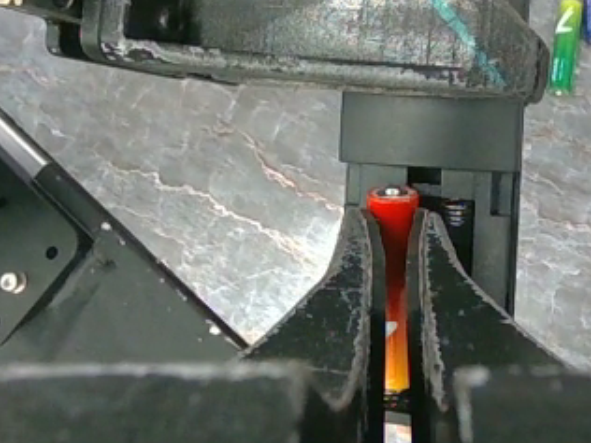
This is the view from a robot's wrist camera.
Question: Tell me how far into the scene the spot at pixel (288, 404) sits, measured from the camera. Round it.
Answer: Approximately 4 centimetres

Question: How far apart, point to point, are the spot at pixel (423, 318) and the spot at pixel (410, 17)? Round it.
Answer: Approximately 7 centimetres

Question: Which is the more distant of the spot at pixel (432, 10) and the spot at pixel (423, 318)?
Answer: The spot at pixel (432, 10)

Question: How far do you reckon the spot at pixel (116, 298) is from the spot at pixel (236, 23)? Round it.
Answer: Approximately 23 centimetres

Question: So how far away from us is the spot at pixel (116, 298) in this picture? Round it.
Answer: Approximately 35 centimetres

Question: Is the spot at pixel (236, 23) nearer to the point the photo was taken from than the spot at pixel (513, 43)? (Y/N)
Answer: N

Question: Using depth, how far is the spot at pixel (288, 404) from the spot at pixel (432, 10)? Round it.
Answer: Approximately 11 centimetres

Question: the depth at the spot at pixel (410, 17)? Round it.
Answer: Approximately 14 centimetres

